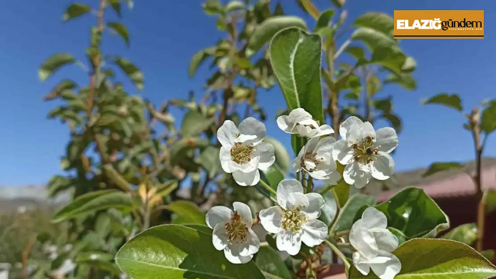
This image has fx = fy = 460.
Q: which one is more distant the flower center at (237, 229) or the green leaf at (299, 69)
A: Looks like the green leaf.
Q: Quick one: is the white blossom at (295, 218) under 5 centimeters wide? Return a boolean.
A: True
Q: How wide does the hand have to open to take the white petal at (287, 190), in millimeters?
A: Close to 13 millimeters.
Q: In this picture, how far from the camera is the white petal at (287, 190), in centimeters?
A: Approximately 20.6 centimeters.
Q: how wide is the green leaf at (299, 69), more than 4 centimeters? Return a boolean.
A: False
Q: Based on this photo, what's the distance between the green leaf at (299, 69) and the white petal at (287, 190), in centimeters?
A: 8.1 centimeters or so.
